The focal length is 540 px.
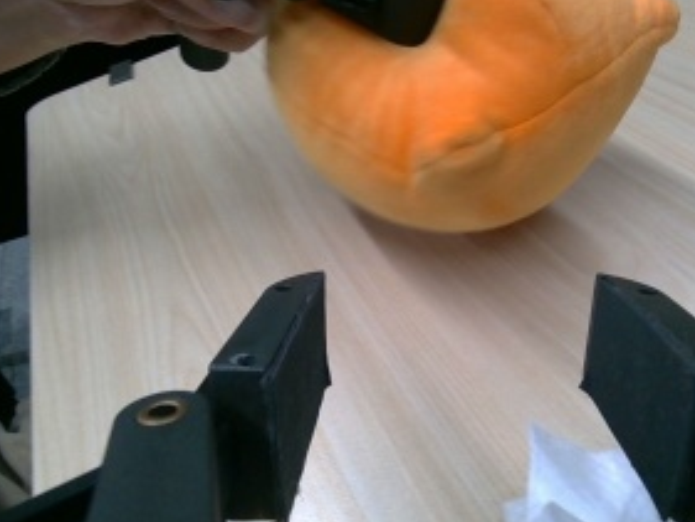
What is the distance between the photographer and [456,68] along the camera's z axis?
6.84 inches

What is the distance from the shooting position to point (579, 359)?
0.187 m

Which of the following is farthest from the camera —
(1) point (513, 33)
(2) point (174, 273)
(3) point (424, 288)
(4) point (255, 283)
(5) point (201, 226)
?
(5) point (201, 226)

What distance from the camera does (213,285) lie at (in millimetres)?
269

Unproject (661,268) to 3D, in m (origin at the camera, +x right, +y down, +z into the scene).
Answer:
(0.126, 0.003, 0.204)

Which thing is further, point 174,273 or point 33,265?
point 33,265

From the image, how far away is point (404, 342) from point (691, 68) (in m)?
0.247

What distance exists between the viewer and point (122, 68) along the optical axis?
0.524 metres

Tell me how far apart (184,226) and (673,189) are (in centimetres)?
25.4

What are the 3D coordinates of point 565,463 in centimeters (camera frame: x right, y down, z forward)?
(6.1, 5.7, 14.5)

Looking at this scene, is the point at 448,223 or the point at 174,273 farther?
the point at 174,273

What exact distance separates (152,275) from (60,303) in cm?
4.9

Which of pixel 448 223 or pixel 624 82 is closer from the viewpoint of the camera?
pixel 624 82

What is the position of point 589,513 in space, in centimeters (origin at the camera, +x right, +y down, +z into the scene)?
(6.4, 6.7, 13.5)

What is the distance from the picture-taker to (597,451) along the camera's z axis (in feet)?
0.532

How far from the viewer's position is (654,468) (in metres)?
0.071

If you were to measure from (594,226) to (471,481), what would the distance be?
12.8 cm

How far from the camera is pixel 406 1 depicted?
6.67 inches

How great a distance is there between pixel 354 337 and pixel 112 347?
115mm

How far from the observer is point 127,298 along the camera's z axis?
11.05 inches

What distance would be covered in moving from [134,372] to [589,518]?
19.0 centimetres

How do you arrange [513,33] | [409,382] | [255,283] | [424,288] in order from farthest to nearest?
[255,283] → [424,288] → [409,382] → [513,33]

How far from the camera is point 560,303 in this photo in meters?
0.206
